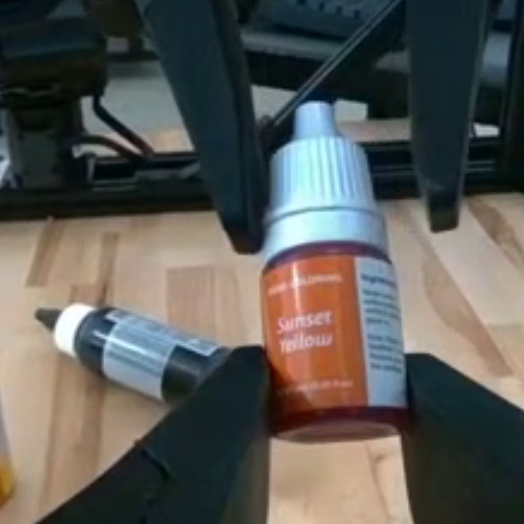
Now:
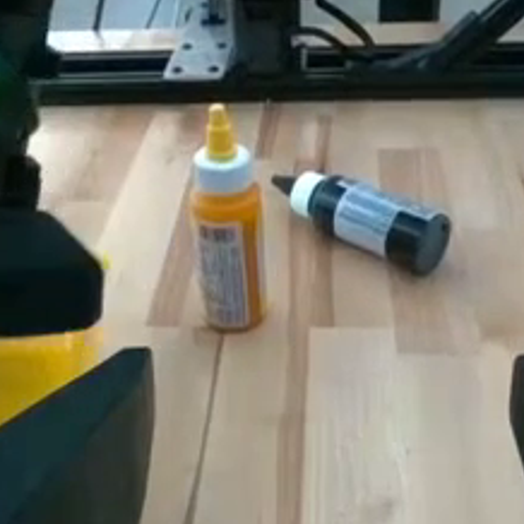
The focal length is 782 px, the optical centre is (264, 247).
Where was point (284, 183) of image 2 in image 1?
[49, 318]
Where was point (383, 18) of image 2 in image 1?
[184, 122]
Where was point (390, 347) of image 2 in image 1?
hidden
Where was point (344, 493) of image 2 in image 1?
out of view
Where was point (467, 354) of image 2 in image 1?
hidden
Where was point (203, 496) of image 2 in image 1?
out of view
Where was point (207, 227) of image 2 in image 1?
out of view
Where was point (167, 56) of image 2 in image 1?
out of view
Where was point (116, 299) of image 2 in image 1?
out of view
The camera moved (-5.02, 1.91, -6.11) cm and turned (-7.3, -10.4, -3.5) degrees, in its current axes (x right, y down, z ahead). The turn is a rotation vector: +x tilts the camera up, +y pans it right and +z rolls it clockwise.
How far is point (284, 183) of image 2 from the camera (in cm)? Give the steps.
Same point in image 1: (49, 318)
Lens distortion: small
Corrected for the turn = (49, 318) rotated by (7.3, 10.4, 3.5) degrees = (196, 209)
Disparity in x = 196 - 284 = -88 px
Pixels from centre = 196 - 264 = -68 px
Depth = (focal length * move right - pixels from centre * move ahead) / disparity = (782 * (-5.02) - (-68) * (-6.11)) / (-88) = (-3925.64 - 415.48) / (-88) = -4341.12 / (-88) = 49.3 cm
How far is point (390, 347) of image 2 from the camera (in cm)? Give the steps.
Same point in image 1: hidden, so can't triangulate
Depth ≈ 39.1 cm
